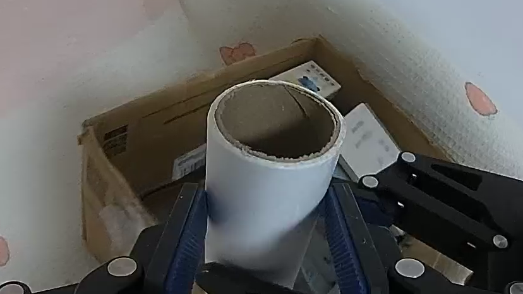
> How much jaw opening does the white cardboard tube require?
37 mm
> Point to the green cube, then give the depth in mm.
I don't see any green cube in this image.
